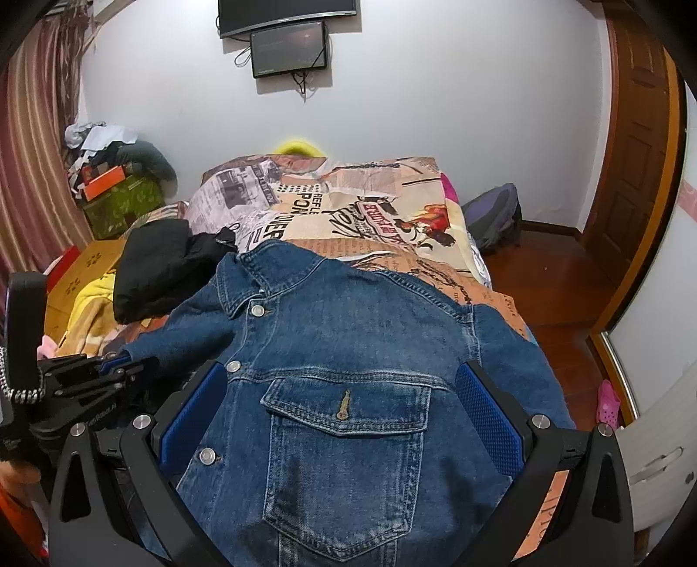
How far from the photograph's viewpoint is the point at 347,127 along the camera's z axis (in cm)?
126.1

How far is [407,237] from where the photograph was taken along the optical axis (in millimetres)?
565

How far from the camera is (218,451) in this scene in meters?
0.178

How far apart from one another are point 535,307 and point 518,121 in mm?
1067

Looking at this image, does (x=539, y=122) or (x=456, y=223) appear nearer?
(x=456, y=223)

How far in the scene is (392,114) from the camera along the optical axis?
46.90 inches

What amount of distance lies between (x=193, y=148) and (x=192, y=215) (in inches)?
44.09

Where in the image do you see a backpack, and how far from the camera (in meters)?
(497, 223), 1.217 meters

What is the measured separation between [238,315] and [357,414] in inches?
8.76

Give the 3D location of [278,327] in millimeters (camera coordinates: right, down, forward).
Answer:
(-72, 45, 312)

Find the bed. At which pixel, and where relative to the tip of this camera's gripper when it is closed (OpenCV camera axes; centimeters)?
(379, 218), offset (9.5, -20.5, 49.4)

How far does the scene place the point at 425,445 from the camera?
0.581 feet

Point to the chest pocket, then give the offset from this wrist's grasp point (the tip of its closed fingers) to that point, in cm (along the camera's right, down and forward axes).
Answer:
[346, 436], offset (0.4, 7.0, 4.6)

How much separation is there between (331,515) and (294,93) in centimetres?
157.1

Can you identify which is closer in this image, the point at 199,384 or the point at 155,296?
the point at 199,384

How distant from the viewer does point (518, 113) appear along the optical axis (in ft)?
3.425

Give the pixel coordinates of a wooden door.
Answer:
(641, 153)

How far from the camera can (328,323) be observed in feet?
0.978

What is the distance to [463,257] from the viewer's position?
0.545 m

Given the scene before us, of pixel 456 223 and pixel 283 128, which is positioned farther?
pixel 283 128

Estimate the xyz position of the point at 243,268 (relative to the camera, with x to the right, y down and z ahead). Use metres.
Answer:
(-0.132, -0.029, 0.355)
